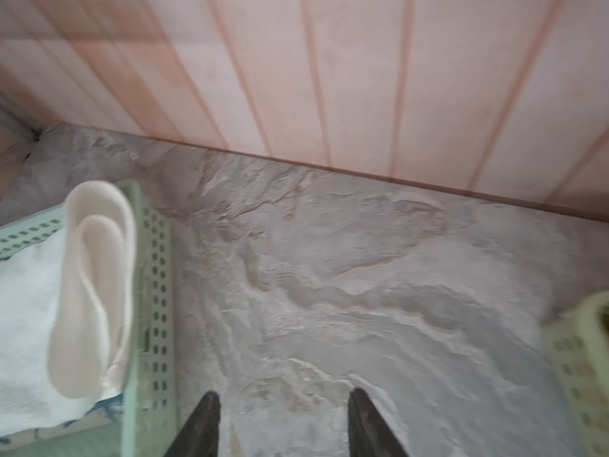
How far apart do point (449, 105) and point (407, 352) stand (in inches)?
7.62

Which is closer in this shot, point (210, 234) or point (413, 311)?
point (413, 311)

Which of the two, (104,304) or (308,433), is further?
(308,433)

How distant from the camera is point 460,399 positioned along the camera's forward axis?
0.26 m

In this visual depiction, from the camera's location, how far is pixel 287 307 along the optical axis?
311 mm

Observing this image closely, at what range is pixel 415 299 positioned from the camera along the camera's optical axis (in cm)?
29.0

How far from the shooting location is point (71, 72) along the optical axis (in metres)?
0.37

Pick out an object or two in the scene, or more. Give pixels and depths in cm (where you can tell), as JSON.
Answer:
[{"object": "bare marbled table", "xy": [341, 270], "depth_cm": 31.4}, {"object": "blue-printed cloth", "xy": [95, 412]}]

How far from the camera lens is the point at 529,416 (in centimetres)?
24.5

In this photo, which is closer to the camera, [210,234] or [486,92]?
[486,92]

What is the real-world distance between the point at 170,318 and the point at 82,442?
14.5 centimetres

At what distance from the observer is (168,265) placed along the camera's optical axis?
0.34m

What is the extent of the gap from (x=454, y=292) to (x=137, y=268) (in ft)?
0.93

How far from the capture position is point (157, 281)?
0.32 m

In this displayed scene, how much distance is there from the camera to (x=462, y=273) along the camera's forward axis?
0.951 ft

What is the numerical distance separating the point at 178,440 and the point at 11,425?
13.49 inches

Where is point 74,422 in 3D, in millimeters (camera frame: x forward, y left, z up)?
(309, 241, -190)

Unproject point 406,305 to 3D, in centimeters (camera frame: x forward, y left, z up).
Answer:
(29.0, -9.2, -6.6)
